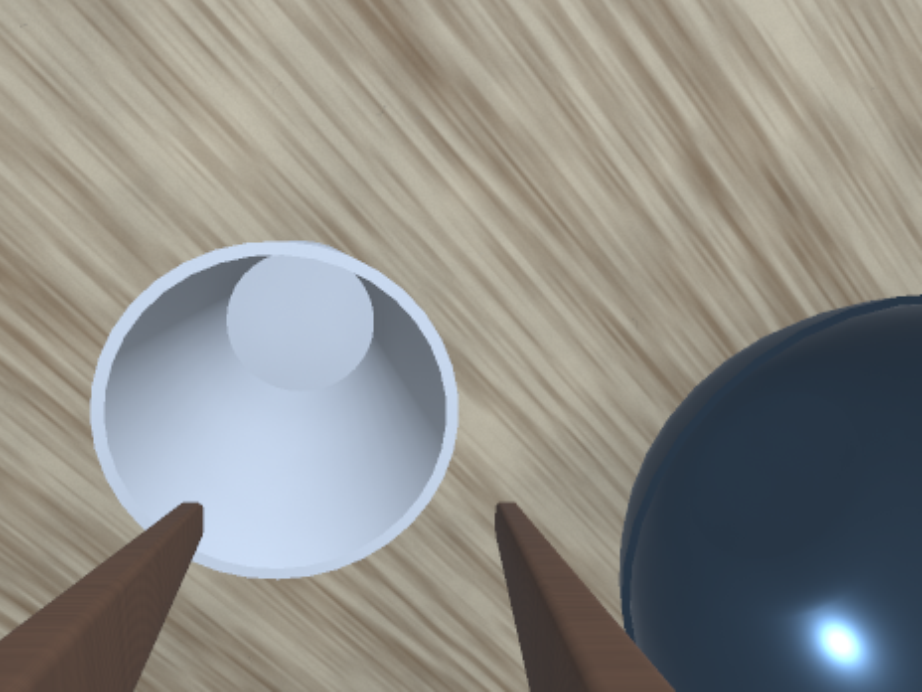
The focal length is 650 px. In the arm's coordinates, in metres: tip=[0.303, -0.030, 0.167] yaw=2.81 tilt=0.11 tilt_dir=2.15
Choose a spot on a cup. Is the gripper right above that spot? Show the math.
Cup: pixel (277, 406)
Spot straight below the gripper: (345, 364)
Error right in the picture ~ -0.025 m
Error up in the picture ~ -0.011 m
Picture right, in the arm's axes = (cos(yaw), sin(yaw)) = (cos(2.81), sin(2.81)) = (-0.946, 0.326)
Picture up, in the arm's axes = (-sin(yaw), cos(yaw)) = (-0.326, -0.946)
Move = error right * picture right + error up * picture up = -0.025 * (-0.946, 0.326) + (-0.011) * (-0.326, -0.946) = (0.027, 0.002) m
New position = tip + move = (0.303, -0.030) + (0.027, 0.002) = (0.330, -0.028) m
Length of the move = sqrt(0.027**2 + 0.002**2) = 0.027 m
Lined up (within 0.02 m)? 0.027 >= 0.02, so no
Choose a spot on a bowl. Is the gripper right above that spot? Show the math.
Bowl: pixel (787, 516)
Spot straight below the gripper: (345, 364)
Error right in the picture ~ 0.190 m
Error up in the picture ~ -0.074 m
Picture right, in the arm's axes = (cos(yaw), sin(yaw)) = (cos(2.81), sin(2.81)) = (-0.946, 0.326)
Picture up, in the arm's axes = (-sin(yaw), cos(yaw)) = (-0.326, -0.946)
Move = error right * picture right + error up * picture up = 0.190 * (-0.946, 0.326) + (-0.074) * (-0.326, -0.946) = (-0.156, 0.132) m
New position = tip + move = (0.303, -0.030) + (-0.156, 0.132) = (0.147, 0.102) m
Length of the move = sqrt((-0.156)**2 + 0.132**2) = 0.204 m
Lined up (within 0.02 m)? 0.204 >= 0.02, so no
